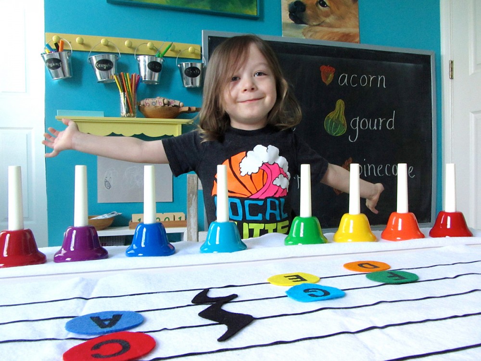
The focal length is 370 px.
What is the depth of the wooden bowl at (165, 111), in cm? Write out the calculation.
Opposite edges: (139, 110), (199, 110)
Actual size: about 27.2 cm
Size in the image = 199 - 139 = 60 px
Depth = focal length * actual size / size in the image = 370 * 27.2 / 60 = 167.7 cm
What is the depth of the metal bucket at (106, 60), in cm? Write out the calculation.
Opposite edges: (101, 41), (101, 82)
Actual size: about 18.1 cm
Size in the image = 82 - 41 = 41 px
Depth = focal length * actual size / size in the image = 370 * 18.1 / 41 = 163.3 cm
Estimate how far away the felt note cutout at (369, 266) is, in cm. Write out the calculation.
Opposite edges: (343, 267), (390, 267)
Actual size: about 5.5 cm
Size in the image = 390 - 343 = 47 px
Depth = focal length * actual size / size in the image = 370 * 5.5 / 47 = 43.3 cm
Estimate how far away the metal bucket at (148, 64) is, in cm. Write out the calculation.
Opposite edges: (142, 44), (152, 84)
Actual size: about 18.9 cm
Size in the image = sqrt((152 - 142)^2 + (84 - 44)^2) = 41 px
Depth = focal length * actual size / size in the image = 370 * 18.9 / 41 = 170.6 cm
